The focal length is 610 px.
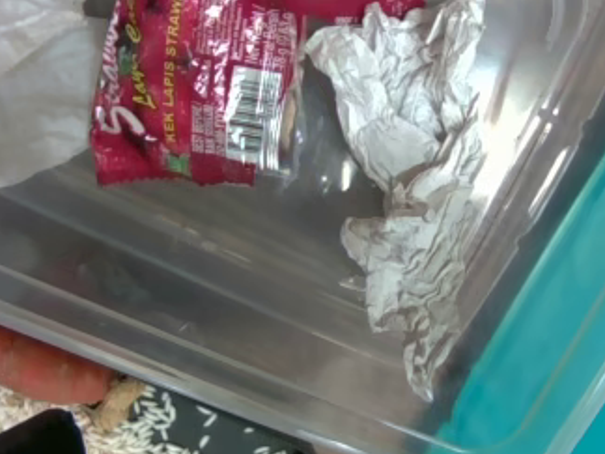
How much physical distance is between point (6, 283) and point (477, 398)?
17.8cm

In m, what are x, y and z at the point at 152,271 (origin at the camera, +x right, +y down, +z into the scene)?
(-0.055, 0.017, 0.235)

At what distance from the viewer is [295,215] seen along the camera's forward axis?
23.4cm

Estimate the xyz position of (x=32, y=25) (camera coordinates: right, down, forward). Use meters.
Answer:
(-0.075, -0.057, 0.180)

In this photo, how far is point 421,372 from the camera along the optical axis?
18.7 cm

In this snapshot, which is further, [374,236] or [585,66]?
[585,66]

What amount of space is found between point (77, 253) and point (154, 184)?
37 millimetres

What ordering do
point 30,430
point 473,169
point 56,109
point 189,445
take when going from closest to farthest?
point 30,430
point 56,109
point 473,169
point 189,445

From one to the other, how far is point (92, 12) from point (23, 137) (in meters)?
0.06

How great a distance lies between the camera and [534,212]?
0.23 metres

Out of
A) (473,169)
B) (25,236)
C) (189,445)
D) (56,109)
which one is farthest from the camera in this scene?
(189,445)

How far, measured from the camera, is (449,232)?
8.26 inches

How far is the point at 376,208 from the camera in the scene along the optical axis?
9.04 inches

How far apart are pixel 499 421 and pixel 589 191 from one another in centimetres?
10.9

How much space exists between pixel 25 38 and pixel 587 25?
0.20 m

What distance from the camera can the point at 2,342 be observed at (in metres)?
0.22

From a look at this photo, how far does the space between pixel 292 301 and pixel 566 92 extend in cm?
13.6

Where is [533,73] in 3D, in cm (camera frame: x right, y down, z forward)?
(9.0, -6.0, 22.7)

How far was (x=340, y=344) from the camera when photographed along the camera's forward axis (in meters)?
0.24

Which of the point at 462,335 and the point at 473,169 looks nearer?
the point at 473,169

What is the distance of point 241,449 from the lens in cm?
25.5

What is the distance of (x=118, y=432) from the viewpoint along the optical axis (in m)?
0.25

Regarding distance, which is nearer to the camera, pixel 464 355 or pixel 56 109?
pixel 56 109
